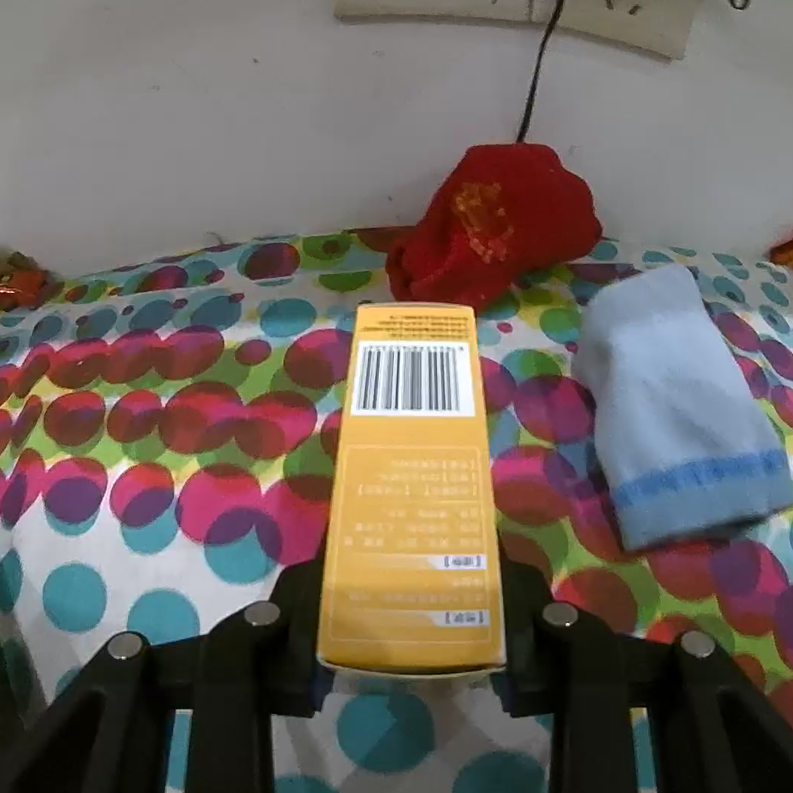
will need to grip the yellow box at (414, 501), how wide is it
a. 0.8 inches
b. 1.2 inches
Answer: b
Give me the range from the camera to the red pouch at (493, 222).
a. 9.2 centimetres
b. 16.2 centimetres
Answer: b
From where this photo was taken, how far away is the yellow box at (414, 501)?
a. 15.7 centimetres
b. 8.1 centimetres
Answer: b
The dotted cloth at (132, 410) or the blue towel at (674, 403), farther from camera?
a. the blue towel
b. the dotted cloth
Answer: b
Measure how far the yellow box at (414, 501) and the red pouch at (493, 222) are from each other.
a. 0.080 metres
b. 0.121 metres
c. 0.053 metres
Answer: b
